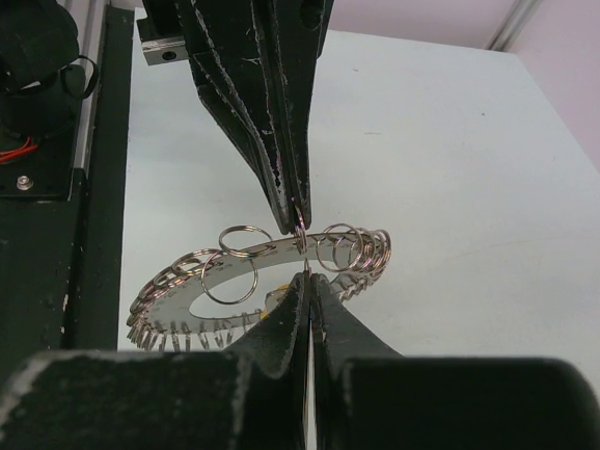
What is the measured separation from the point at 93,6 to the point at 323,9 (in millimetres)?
580

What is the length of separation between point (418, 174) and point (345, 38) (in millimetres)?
298

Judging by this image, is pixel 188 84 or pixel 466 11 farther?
pixel 466 11

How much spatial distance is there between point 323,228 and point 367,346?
0.383 meters

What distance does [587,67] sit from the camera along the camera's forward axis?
0.650 m

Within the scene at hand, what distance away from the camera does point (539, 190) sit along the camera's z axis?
58.1cm

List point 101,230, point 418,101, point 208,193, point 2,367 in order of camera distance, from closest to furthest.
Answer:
point 2,367, point 101,230, point 208,193, point 418,101

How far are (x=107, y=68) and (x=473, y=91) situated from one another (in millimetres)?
568

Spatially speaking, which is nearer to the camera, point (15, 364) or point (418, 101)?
point (15, 364)

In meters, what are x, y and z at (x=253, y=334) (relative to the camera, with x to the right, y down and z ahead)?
(-0.010, 0.024, 0.090)

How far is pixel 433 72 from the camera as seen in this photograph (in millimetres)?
694

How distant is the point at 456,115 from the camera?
0.639 m

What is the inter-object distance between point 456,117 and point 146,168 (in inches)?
18.34

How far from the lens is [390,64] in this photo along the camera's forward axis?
0.678 metres

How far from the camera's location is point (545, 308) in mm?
464

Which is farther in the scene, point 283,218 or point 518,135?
point 518,135

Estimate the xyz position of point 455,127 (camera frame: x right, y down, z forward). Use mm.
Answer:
(240, -151, 621)

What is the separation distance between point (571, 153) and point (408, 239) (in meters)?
0.382

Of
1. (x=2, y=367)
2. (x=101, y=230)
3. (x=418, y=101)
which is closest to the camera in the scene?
(x=2, y=367)

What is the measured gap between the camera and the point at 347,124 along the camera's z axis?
0.572 metres

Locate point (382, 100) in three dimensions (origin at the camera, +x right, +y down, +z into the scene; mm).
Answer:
(126, -190, 621)

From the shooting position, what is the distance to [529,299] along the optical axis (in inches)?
18.37

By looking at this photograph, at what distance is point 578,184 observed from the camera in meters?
0.608
